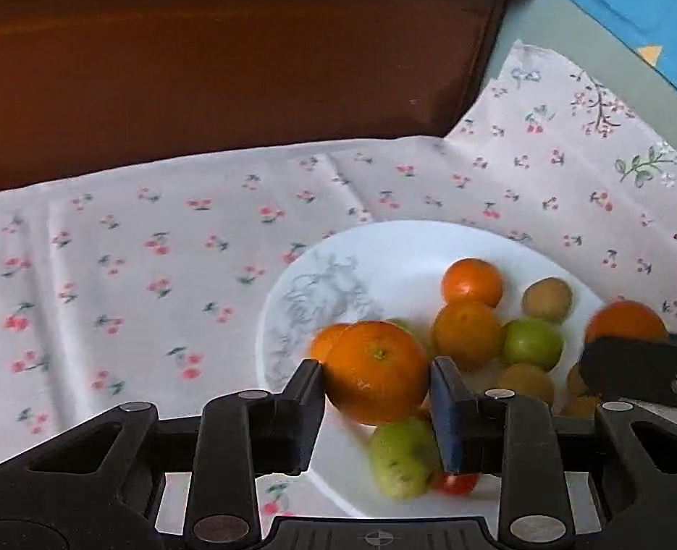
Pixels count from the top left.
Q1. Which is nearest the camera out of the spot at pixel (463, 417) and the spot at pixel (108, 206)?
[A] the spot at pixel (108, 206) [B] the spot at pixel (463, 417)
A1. B

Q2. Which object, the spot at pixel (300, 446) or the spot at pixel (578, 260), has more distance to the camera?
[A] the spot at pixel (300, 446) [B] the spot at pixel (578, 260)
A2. B

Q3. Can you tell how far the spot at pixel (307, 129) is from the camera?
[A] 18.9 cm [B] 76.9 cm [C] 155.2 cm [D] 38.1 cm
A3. D

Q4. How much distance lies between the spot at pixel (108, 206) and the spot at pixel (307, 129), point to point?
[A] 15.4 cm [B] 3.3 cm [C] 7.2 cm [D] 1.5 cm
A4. A

